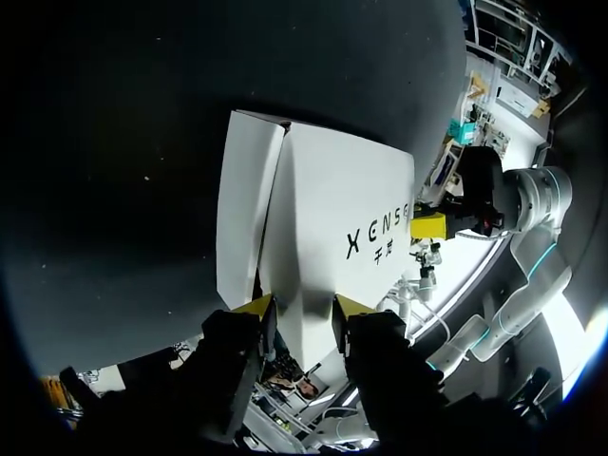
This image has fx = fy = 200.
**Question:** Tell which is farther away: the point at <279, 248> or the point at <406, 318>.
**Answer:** The point at <406, 318>.

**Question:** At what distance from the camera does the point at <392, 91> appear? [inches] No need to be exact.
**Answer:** 7 inches.

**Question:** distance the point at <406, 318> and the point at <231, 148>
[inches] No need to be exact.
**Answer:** 60 inches.

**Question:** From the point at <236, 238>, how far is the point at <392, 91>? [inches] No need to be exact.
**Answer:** 8 inches.

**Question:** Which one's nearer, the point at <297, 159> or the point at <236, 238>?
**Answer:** The point at <297, 159>.

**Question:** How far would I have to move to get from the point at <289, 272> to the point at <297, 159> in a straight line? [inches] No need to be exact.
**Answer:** 2 inches.

